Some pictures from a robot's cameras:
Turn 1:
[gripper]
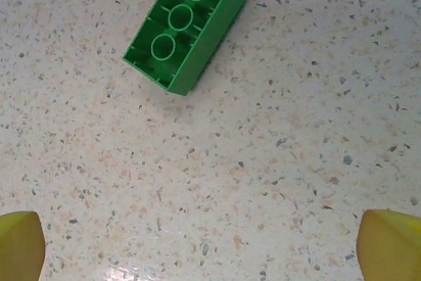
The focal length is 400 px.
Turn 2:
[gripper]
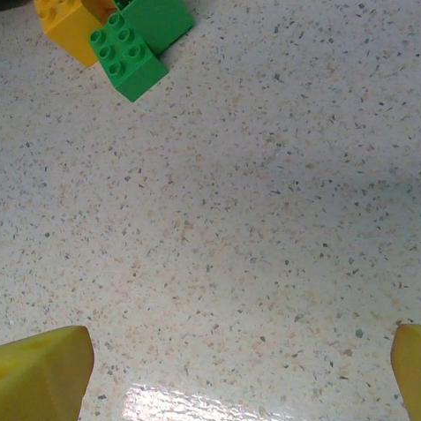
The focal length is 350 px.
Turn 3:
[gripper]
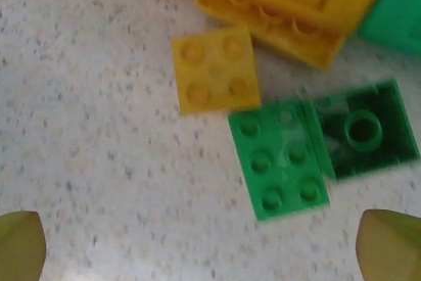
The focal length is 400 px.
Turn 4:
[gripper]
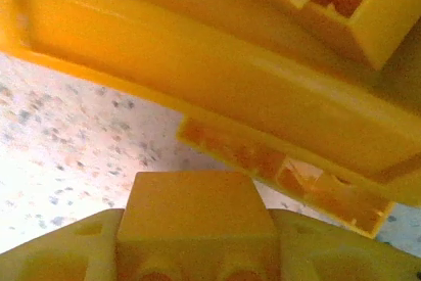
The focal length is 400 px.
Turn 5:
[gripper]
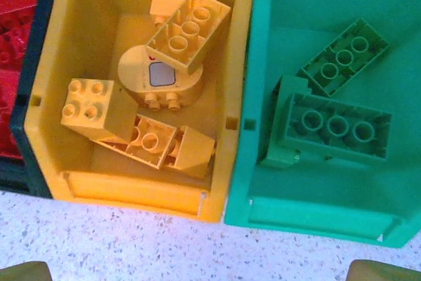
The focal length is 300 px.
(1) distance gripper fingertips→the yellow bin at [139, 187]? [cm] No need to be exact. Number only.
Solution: 11
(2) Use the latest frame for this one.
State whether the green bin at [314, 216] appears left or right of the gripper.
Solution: right
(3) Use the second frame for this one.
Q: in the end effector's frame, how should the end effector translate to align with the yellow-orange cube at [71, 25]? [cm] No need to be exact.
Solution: 11 left / 8 up
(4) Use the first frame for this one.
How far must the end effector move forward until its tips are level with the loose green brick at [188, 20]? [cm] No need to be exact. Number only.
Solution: 12
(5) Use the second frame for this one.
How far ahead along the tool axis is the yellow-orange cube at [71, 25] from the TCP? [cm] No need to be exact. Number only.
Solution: 18
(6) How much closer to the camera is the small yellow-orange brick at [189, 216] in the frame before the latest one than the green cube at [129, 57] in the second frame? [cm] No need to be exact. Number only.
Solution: 13
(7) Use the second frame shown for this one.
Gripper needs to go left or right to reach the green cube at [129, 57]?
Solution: left
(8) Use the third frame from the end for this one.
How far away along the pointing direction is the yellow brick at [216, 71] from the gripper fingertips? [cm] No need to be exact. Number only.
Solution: 7
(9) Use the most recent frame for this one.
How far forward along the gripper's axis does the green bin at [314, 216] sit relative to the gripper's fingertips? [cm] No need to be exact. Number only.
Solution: 9
